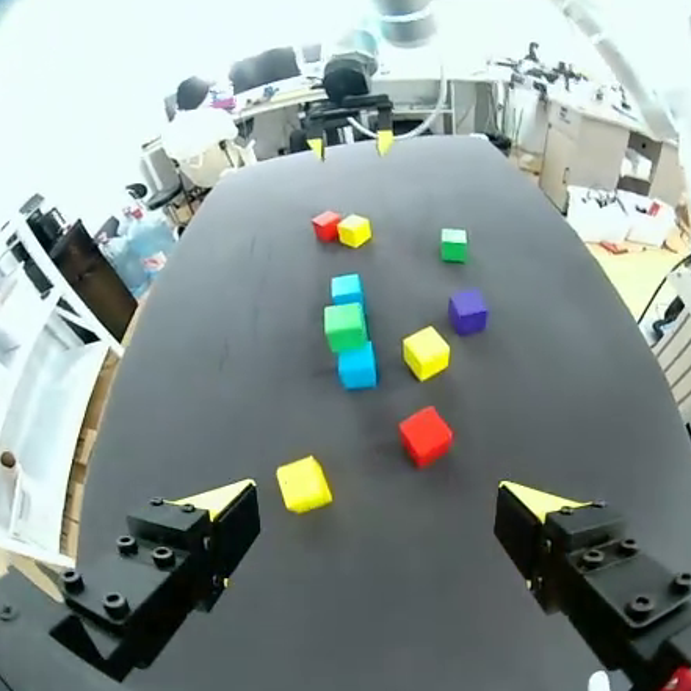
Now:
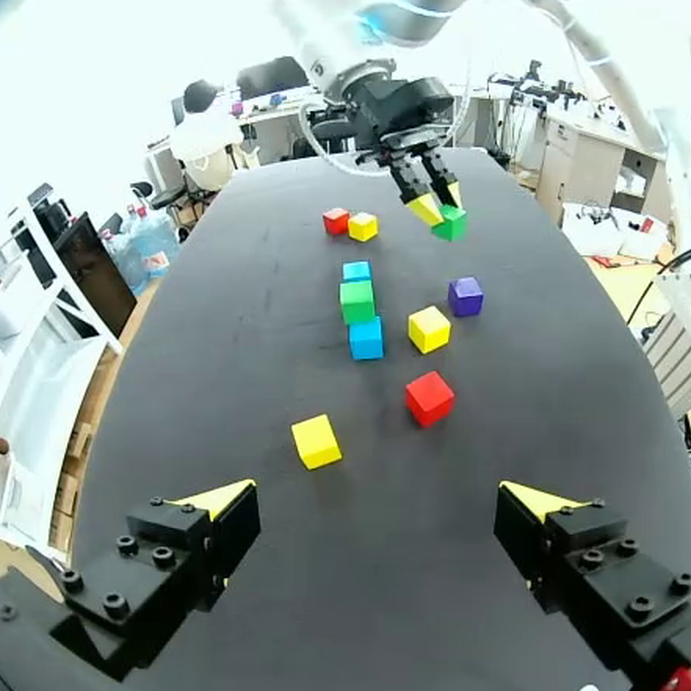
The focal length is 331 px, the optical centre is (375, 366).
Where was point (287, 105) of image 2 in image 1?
[280, 97]
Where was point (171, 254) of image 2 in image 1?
[169, 255]
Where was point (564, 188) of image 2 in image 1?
[569, 172]
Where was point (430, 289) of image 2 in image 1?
[427, 302]
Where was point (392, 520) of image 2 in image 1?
[386, 565]
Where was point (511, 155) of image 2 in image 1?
[513, 139]
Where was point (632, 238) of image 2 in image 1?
[639, 223]
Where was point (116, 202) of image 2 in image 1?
[112, 206]
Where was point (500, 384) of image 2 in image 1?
[503, 413]
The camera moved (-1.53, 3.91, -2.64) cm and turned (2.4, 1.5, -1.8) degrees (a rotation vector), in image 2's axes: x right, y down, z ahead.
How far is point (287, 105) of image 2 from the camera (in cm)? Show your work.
Same point in image 1: (280, 97)
Lens distortion: too large to triangulate
Estimated depth: about 184.1 cm
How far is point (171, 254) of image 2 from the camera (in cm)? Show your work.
Same point in image 1: (169, 255)
Lens distortion: too large to triangulate
Estimated depth: about 179.0 cm
